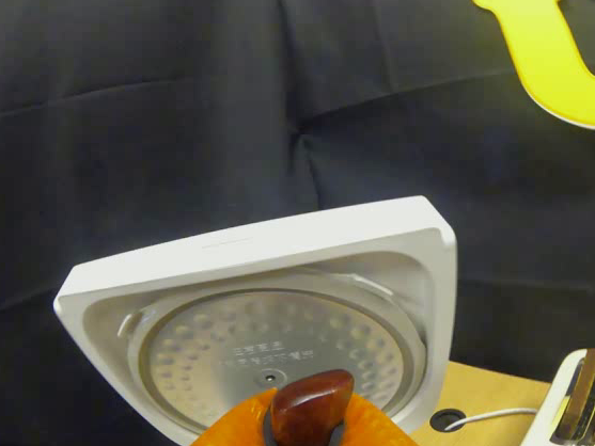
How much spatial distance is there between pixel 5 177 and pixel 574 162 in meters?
1.067

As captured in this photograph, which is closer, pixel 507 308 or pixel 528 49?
pixel 528 49

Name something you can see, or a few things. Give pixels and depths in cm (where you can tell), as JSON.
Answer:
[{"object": "white toaster", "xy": [579, 440]}, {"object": "lid", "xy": [275, 333], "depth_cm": 17.4}]

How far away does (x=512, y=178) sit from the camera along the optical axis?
48.1cm

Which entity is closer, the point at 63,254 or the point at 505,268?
the point at 505,268

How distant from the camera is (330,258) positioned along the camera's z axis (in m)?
0.164

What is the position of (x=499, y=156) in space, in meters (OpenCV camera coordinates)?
(0.325, -0.127, 0.484)

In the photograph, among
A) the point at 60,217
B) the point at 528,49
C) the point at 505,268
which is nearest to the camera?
the point at 528,49

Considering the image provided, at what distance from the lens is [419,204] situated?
0.555 feet

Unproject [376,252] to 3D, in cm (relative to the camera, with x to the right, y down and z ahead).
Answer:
(3.7, 1.6, 16.0)

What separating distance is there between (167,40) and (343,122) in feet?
1.712

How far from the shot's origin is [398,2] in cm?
48.3

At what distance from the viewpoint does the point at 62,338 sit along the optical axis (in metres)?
0.671

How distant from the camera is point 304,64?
2.093 ft

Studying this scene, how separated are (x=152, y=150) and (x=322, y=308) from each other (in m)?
0.738

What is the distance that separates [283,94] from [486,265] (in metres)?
0.545

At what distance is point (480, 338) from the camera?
581 millimetres

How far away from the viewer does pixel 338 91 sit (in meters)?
0.615
